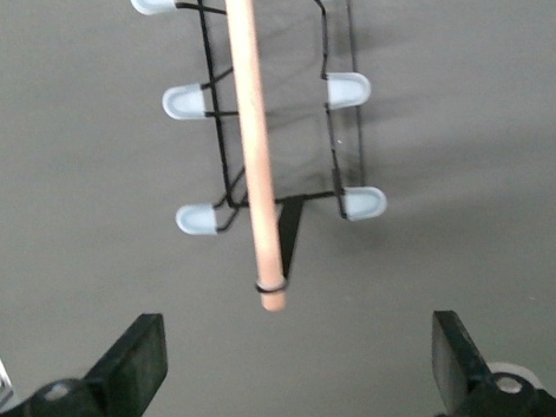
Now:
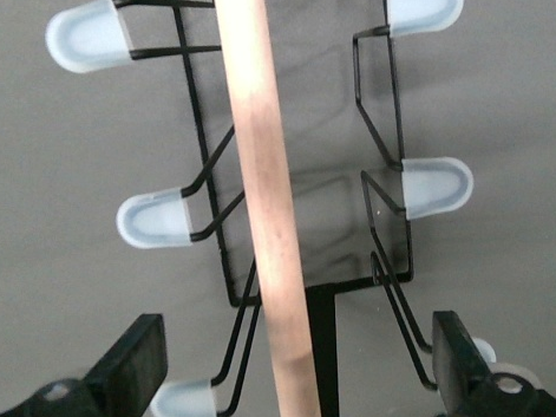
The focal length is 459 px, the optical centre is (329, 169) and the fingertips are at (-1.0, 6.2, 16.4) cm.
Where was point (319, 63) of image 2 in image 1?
[298, 28]
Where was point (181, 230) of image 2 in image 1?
[198, 109]
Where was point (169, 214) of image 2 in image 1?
[192, 98]
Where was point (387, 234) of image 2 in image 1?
[345, 159]
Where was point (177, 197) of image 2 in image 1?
[197, 89]
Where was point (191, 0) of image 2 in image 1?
out of view
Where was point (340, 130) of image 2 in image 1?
[312, 78]
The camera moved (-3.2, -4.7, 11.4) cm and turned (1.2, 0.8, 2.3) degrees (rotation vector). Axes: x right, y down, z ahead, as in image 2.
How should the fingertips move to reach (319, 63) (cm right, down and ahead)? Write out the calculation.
In image 1: (298, 28)
Lens distortion: small
Corrected for the turn = (298, 28) rotated by (-1.2, -0.8, -2.3) degrees = (286, 40)
Parallax in x = 286 - 319 = -33 px
Pixels from centre = 286 - 329 = -43 px
Depth = (focal length * move right - pixels from centre * move ahead) / parallax = (459 * (-3.2) - (-43) * 11.4) / (-33) = (-1468.8 - (-490.2)) / (-33) = -978.6 / (-33) = 29.7 cm
Right of the camera = (x - centre x) * depth / focal length = (319 - 329) * 29.7 / 459 = -0.6 cm
Down from the camera = (y - centre y) * depth / focal length = (63 - 169) * 29.7 / 459 = -6.9 cm
Offset = (right, down, depth) - fingertips = (-0.6, -6.9, 29.7) - (-1.0, 6.2, 16.4) = (0.4, -13.1, 13.3) cm
Would closing now pinch that exact spot? no
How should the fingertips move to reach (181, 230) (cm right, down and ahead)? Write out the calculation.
In image 1: (198, 109)
Lens distortion: small
Corrected for the turn = (198, 109) rotated by (-1.2, -0.8, -2.3) degrees = (189, 124)
Parallax in y = 124 - 230 = -106 px
Pixels from centre = 124 - 169 = -45 px
Depth = (focal length * move down - pixels from centre * move ahead) / parallax = (459 * (-4.7) - (-45) * 11.4) / (-106) = (-2157.3 - (-513)) / (-106) = -1644.3 / (-106) = 15.5 cm
Right of the camera = (x - centre x) * depth / focal length = (181 - 329) * 15.5 / 459 = -5.0 cm
Down from the camera = (y - centre y) * depth / focal length = (230 - 169) * 15.5 / 459 = 2.1 cm
Offset = (right, down, depth) - fingertips = (-5.0, 2.1, 15.5) - (-1.0, 6.2, 16.4) = (-4.0, -4.1, -0.9) cm
Would closing now pinch that exact spot? no
